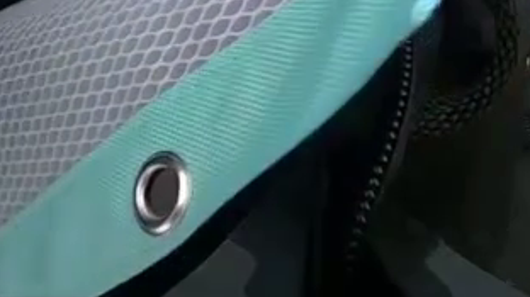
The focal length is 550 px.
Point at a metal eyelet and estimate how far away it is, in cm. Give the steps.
Location: (162, 187)
Edges: (163, 153), (163, 233)
Size in the image = 233 - 153 = 80 px
True size ~ 1.3 cm
Depth = focal length * true size / size in the image = 550 * 1.3 / 80 = 8.9 cm
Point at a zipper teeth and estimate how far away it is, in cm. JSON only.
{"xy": [372, 192], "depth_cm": 8.1}
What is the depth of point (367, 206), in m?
0.080
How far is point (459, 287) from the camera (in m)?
0.062
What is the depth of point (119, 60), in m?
0.096
